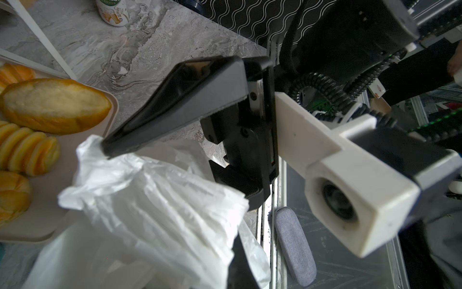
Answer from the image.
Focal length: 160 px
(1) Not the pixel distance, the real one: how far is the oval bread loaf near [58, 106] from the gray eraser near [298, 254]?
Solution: 56.3 cm
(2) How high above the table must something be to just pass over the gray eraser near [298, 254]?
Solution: 3.7 cm
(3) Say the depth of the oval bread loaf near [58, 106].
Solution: 27.4 cm
